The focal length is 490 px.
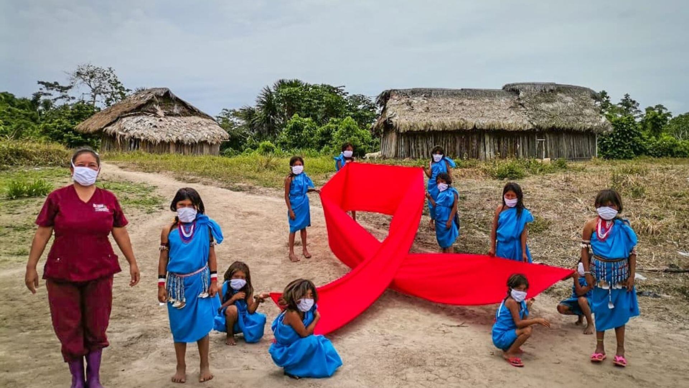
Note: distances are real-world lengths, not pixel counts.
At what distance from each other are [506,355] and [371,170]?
3.73m

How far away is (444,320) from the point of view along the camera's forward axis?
5262mm

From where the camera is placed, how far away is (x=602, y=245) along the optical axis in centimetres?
420

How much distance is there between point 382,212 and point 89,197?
4.72 metres

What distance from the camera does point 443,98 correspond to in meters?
20.5

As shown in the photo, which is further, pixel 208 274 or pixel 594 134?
pixel 594 134

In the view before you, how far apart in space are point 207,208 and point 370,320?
513 centimetres

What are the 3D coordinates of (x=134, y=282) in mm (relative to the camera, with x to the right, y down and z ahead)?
(-1451, 613, 3395)

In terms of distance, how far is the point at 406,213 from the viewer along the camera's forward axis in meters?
6.20

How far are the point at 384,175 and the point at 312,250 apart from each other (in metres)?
1.61

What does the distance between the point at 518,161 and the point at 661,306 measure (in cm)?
1055

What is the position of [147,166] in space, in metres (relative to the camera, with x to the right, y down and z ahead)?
(-6.09, -0.86, 15.22)

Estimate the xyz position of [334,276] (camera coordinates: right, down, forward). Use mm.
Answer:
(-128, 1104, 6621)

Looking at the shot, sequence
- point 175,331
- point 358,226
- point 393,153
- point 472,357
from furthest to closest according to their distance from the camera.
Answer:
point 393,153 > point 358,226 > point 472,357 > point 175,331

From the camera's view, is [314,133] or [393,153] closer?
[393,153]

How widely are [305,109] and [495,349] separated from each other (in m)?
25.6

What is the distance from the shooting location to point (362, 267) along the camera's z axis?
542cm

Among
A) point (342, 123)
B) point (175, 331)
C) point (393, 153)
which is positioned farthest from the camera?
point (342, 123)

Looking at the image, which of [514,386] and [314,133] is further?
[314,133]

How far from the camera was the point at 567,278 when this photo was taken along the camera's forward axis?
4.70m

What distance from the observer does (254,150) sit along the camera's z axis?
1025 inches

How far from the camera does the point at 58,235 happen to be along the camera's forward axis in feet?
10.3

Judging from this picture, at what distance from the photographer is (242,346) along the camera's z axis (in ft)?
14.6
